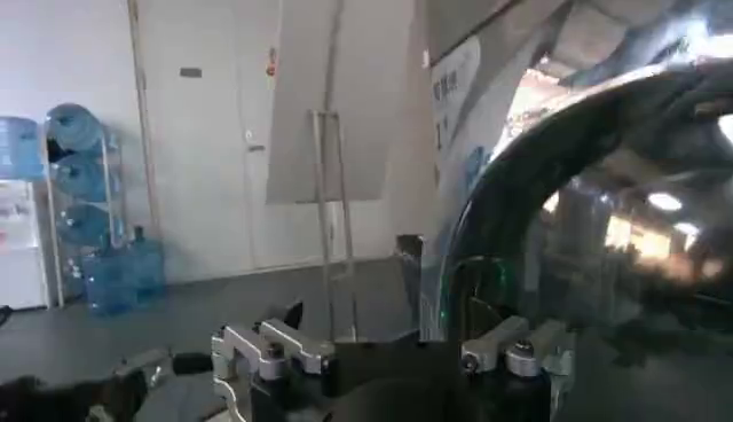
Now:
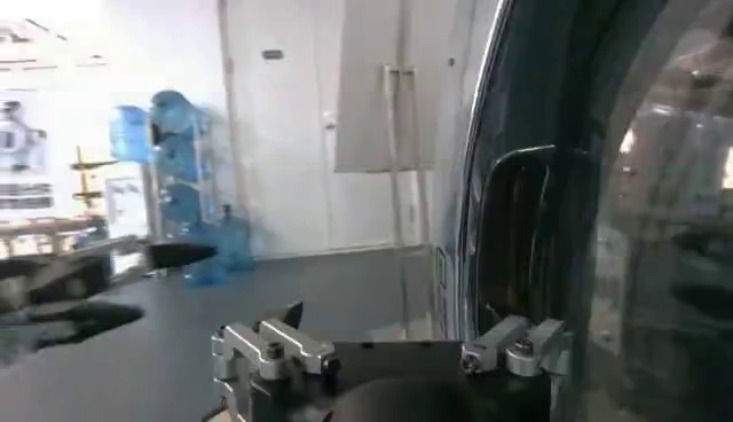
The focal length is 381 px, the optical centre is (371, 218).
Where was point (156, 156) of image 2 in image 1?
[53, 174]
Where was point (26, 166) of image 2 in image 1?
out of view
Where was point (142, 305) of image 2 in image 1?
[38, 339]
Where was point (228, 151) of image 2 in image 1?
[141, 171]
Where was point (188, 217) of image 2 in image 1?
[94, 241]
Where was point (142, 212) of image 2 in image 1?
[33, 236]
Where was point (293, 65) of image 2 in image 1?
[213, 85]
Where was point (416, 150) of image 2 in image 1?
[342, 183]
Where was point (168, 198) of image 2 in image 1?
[70, 221]
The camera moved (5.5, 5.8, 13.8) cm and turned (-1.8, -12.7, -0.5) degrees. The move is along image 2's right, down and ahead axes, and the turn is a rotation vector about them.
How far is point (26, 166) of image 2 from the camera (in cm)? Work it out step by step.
In image 1: out of view, so can't triangulate
Depth by eye: about 247.1 cm
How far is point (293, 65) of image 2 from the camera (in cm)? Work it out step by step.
In image 1: (213, 85)
Lens distortion: small
With the camera's turn undone = (213, 85) rotated by (1.8, 12.7, 0.5) degrees = (305, 79)
Parallax in y = 79 - 65 = 14 px
Pixels from centre = 79 - 218 = -139 px
Depth = (focal length * move down - pixels from centre * move ahead) / parallax = (381 * 5.8 - (-139) * 13.8) / 14 = (2209.8 - (-1918.2)) / 14 = 4128 / 14 = 294.9 cm
